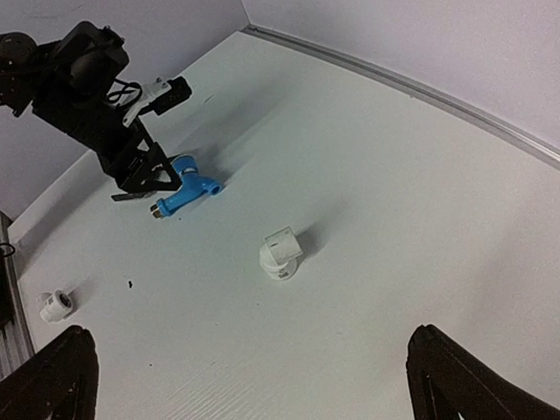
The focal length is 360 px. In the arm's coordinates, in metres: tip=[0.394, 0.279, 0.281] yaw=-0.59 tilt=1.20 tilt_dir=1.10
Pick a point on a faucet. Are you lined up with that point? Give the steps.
Faucet: pixel (197, 184)
Going straight down, the gripper lands at: (349, 402)
Error right in the picture ≈ -0.177 m
Error up in the picture ≈ 0.299 m
Picture right, in the arm's axes = (cos(yaw), sin(yaw)) = (cos(-0.59), sin(-0.59)) = (0.831, -0.556)
Picture up, in the arm's axes = (-sin(yaw), cos(yaw)) = (0.556, 0.831)
Move = error right × picture right + error up × picture up = -0.177 × (0.831, -0.556) + 0.299 × (0.556, 0.831) = (0.019, 0.347) m
Goal = tip + move = (0.394, 0.279) + (0.019, 0.347) = (0.413, 0.626) m
Distance to move = √(0.019² + 0.347²) = 0.348 m
Lined up (within 0.02 m)? 0.348 ≥ 0.02, so no
